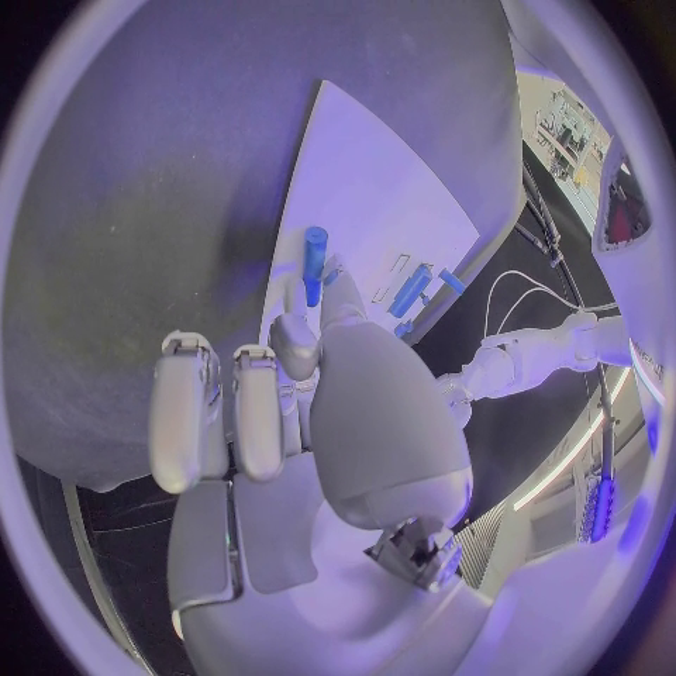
Which lies at a shorter distance from the camera: the spot at pixel (368,234) or the peg at (314,252)?
=> The peg at (314,252).
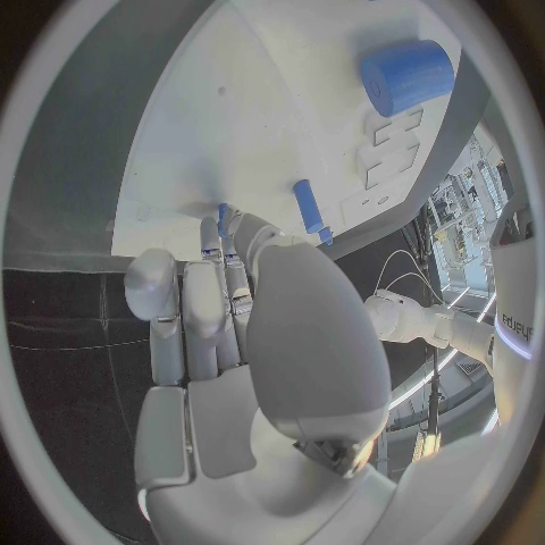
Which lies at a shorter distance from the camera: the board at (261,126) or the peg at (308,207)?
=> The board.
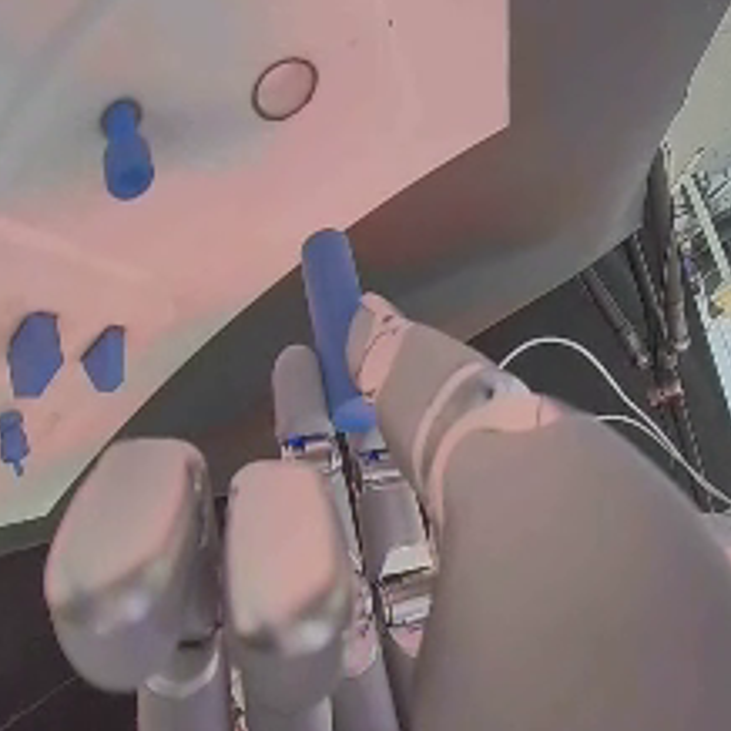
Which lies at a shorter distance from the camera: the spot at pixel (648,404) or the spot at pixel (95,283)?
=> The spot at pixel (95,283).
